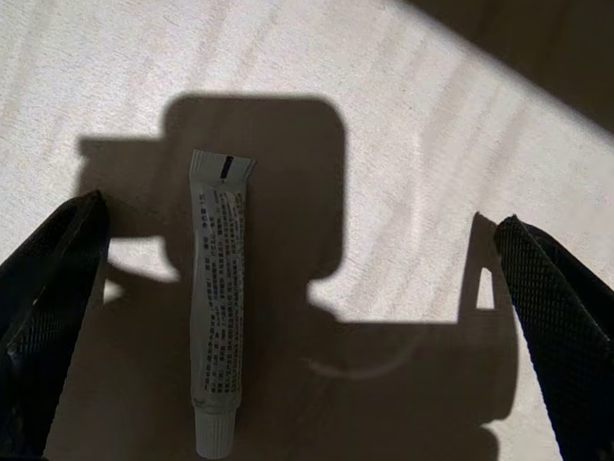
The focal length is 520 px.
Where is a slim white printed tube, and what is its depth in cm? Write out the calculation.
Pixel: (220, 171)
Edges: (206, 457), (222, 155)
Size in pixels = sqrt((222 - 206)**2 + (457 - 155)**2) = 302 px
Actual size ~ 8.1 cm
Distance from the camera = focal length * actual size / size in pixels = 520 * 8.1 / 302 = 13.9 cm
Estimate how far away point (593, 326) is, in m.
0.084
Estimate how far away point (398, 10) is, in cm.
13.0
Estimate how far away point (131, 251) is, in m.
0.132
